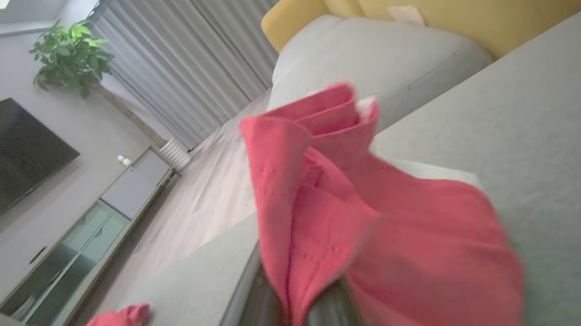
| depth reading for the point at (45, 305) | 1.51 m |
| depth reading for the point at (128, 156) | 3.08 m |
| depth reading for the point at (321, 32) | 1.63 m |
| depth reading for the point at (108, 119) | 3.13 m |
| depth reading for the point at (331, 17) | 1.88 m |
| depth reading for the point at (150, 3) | 3.20 m |
